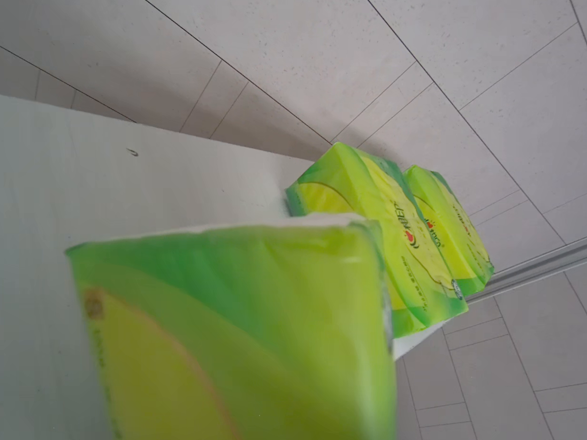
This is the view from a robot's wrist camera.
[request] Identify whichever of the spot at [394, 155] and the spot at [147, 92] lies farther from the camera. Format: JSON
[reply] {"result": "spot at [394, 155]"}
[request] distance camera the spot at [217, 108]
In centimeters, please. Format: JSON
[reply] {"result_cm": 43.2}
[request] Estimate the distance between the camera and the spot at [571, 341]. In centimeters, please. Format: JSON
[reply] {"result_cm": 64.0}
